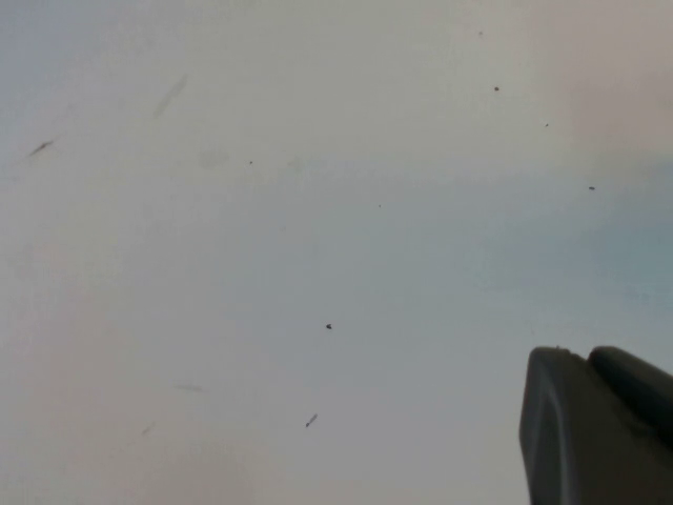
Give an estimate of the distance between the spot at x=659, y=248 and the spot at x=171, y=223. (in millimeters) 241 mm
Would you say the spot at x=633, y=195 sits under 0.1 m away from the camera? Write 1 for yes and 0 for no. 0
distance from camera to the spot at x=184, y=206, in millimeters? 351 mm
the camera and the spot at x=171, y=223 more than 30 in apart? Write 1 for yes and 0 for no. 0
